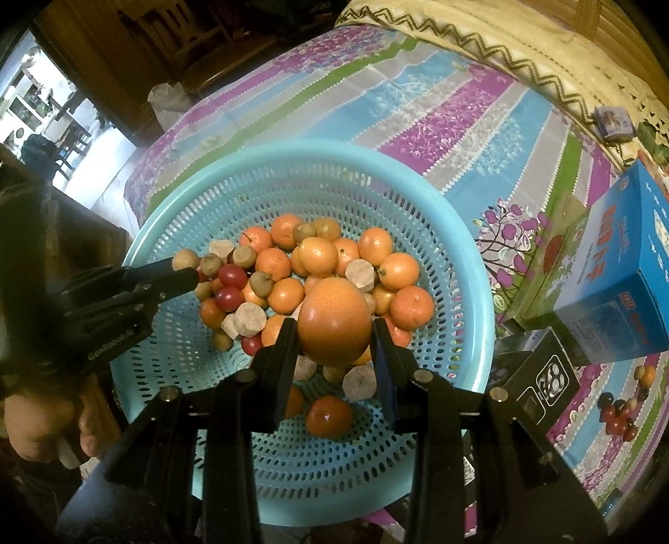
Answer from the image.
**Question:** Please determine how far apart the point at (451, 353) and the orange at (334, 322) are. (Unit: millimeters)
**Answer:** 121 millimetres.

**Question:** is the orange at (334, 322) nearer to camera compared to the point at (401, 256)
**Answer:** Yes.

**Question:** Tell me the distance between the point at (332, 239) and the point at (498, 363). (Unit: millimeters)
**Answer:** 210 millimetres.

